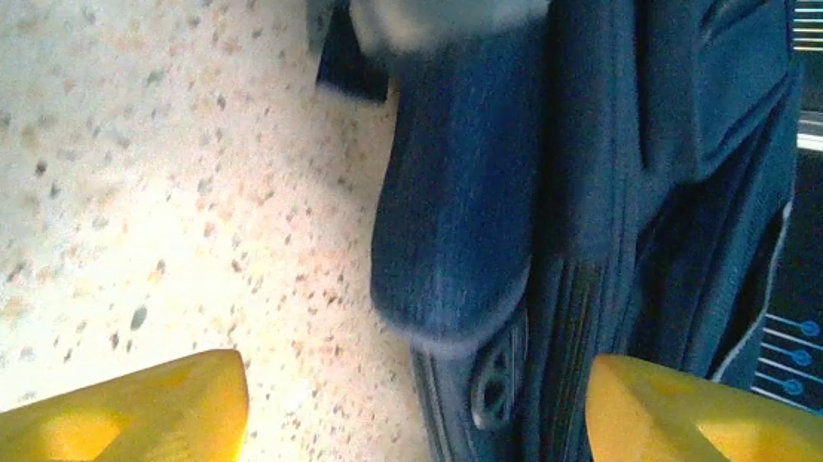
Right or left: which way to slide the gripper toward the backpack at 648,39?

The answer is right.

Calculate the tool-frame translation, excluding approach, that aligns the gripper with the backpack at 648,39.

It's 53mm right and 40mm up.

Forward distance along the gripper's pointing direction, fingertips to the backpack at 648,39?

66mm or so.

